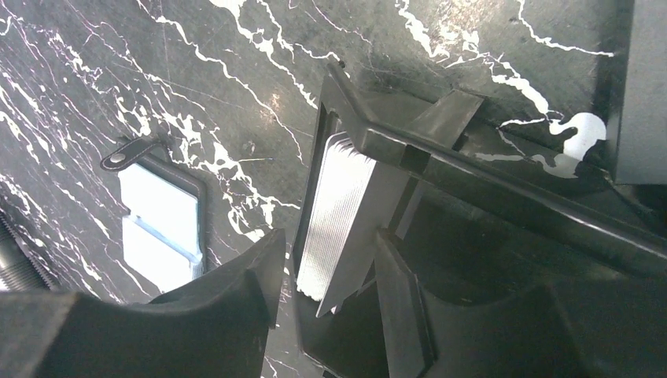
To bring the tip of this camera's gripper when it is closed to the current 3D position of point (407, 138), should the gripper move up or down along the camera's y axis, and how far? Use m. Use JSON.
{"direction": "up", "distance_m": 0.034}

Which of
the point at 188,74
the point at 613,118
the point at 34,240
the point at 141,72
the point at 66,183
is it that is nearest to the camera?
the point at 613,118

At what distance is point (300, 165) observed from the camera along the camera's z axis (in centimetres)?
21.2

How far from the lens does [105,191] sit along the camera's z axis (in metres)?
0.352

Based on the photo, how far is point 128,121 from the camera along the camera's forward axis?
0.282 meters

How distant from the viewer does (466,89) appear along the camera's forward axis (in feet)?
0.490

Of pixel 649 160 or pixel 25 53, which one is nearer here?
pixel 649 160

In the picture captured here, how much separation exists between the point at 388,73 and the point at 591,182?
0.310 ft

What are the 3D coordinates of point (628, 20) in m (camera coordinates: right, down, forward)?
(0.087, -0.051, 0.099)

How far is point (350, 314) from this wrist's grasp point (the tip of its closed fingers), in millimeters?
52

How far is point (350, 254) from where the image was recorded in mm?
148

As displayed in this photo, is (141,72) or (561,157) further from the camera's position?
(141,72)

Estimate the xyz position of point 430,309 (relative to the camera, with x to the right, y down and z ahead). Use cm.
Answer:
(1.9, 2.3, 6.8)

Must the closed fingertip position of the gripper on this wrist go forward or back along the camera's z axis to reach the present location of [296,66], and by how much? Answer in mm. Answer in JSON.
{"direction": "forward", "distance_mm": 36}

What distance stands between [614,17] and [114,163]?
285mm

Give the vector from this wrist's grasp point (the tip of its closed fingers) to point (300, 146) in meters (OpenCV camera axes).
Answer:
(-0.018, -0.046, 0.057)

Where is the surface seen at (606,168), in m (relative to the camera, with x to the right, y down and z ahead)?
(0.109, -0.009, 0.135)

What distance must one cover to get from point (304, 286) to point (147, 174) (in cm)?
18.7

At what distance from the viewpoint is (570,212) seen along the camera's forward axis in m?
0.077

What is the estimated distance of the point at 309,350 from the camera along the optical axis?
0.546 ft

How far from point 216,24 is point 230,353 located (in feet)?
0.627

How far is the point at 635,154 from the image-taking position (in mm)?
109

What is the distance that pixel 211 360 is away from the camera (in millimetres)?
60

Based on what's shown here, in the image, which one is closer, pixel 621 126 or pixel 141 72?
pixel 621 126

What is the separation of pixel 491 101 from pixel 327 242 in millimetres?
93

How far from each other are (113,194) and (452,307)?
38.1 cm

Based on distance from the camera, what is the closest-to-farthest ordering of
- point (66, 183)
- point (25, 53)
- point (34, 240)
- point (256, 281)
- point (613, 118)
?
point (256, 281)
point (613, 118)
point (25, 53)
point (66, 183)
point (34, 240)
